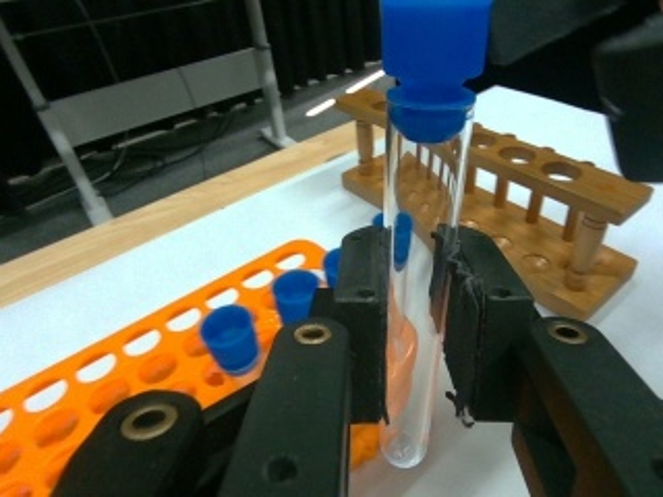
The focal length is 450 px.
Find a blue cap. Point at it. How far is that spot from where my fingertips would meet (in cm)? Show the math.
Where the fingertips would meet: pixel (409, 279), depth ≈ 11.4 cm
Blue cap: pixel (228, 336), depth ≈ 13.9 cm
Forward = object depth − fingertip depth = 13.9 − 11.4 = 2.5 cm
Right of the fingertips ≈ -5.4 cm
Down from the fingertips ≈ 1.9 cm
Distance = √(forward² + right² + down²) = √(2.5² + (-5.4)² + 1.9²) = 6.2 cm
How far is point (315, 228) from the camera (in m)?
0.375
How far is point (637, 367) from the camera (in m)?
0.251
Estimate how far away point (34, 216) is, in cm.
161.8
